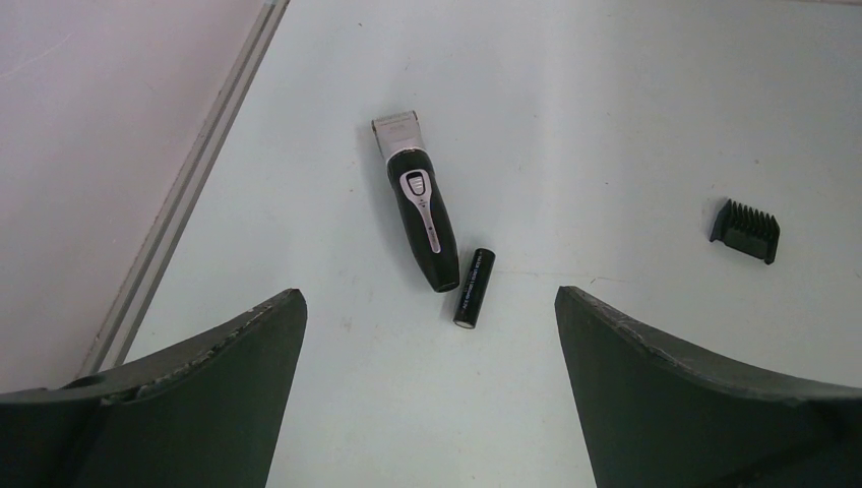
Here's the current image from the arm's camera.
**Give me the position of the black comb attachment, taking the gripper's closed fingertip point as the reference, in cm along the camera axes (x right, y down, z forward).**
(27.0, -3.2, 22.4)

**What are the components, in cm, of the vector that starts at the fingertips and ends at the silver-and-black hair clipper? Use camera axes x right, y down, z forward.**
(-1.8, -7.4, 21.9)

**Using camera axes x right, y down, z forward, what displacement in cm would take the gripper's fingertips to the short black cylinder?**
(3.9, 0.1, 20.8)

